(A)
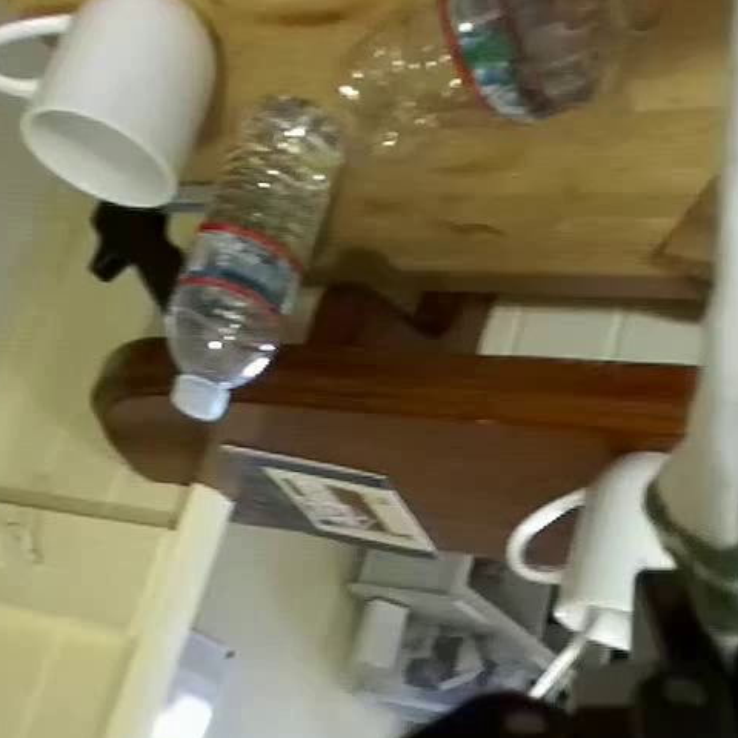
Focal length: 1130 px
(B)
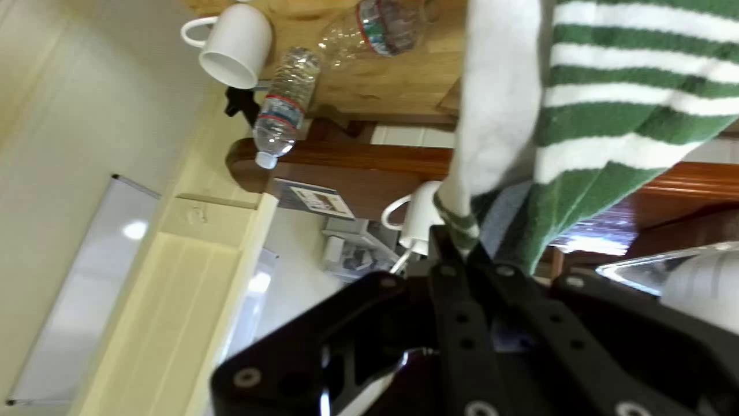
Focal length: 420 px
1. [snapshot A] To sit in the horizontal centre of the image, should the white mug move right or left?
Right.
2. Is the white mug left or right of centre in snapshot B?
Left.
